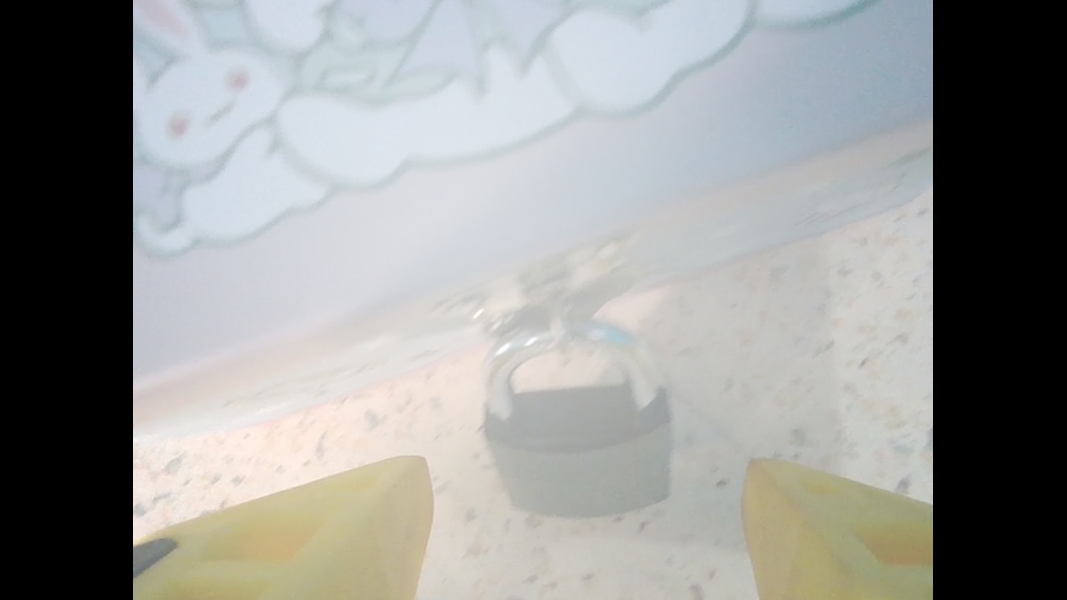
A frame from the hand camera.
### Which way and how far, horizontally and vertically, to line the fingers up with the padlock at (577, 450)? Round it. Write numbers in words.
zero centimetres to the left; one centimetre up

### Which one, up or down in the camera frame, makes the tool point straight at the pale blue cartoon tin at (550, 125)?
up

